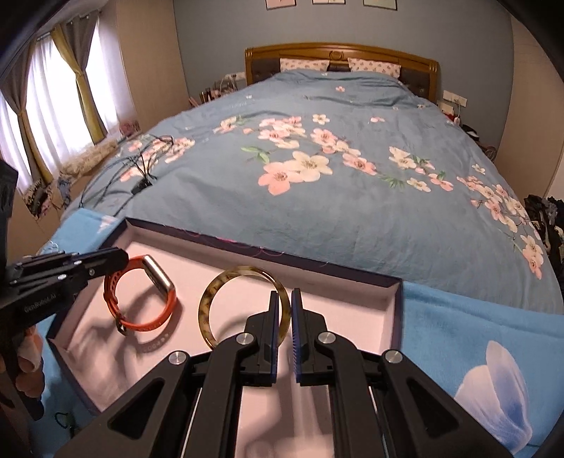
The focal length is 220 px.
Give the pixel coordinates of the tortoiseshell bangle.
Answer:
(243,307)

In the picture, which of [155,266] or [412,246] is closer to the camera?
[155,266]

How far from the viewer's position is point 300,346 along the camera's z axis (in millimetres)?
75

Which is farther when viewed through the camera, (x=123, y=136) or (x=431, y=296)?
(x=123, y=136)

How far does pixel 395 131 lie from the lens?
2.153 ft

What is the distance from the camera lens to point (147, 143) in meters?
0.78

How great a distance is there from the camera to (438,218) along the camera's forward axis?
325mm

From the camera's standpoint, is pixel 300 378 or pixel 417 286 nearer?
pixel 300 378

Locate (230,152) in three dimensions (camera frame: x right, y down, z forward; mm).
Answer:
(-115, -201, 435)

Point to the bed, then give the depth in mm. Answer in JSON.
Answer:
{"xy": [317, 141], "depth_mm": 510}

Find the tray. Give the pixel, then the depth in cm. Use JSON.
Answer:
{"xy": [226, 243], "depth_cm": 17.5}

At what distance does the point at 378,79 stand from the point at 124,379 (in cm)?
184.4

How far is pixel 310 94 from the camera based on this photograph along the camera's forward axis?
90.1 cm

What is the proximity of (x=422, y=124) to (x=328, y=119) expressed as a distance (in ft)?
1.71

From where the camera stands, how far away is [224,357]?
6.6cm

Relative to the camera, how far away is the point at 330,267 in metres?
0.15

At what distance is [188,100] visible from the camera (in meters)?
2.14

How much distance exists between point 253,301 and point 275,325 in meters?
0.08

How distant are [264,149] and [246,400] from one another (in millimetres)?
441

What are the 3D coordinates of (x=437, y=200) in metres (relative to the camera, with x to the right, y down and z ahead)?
(0.323, -0.091, 0.363)
